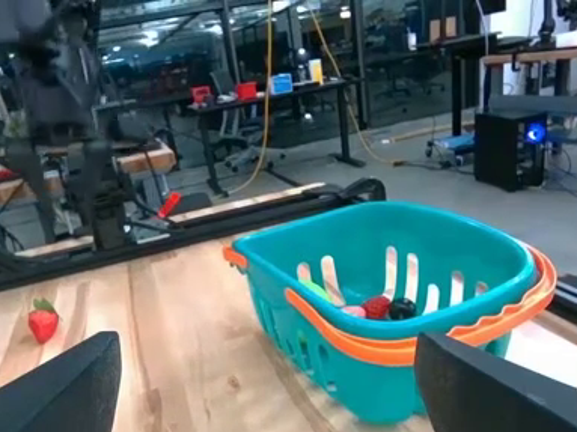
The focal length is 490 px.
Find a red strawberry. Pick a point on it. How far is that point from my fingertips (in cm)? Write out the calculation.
Where the fingertips would meet: pixel (283, 351), depth ≈ 10.9 cm
Red strawberry: pixel (42, 318), depth ≈ 53.0 cm
Ahead = object depth − fingertip depth = 53.0 − 10.9 = 42.1 cm
Right of the fingertips ≈ -21.9 cm
Down from the fingertips ≈ 3.7 cm
Distance = √(ahead² + right² + down²) = √(42.1² + (-21.9)² + 3.7²) = 47.6 cm
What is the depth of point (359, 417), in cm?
34.0
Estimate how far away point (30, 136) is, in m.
0.483
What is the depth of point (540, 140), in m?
3.197
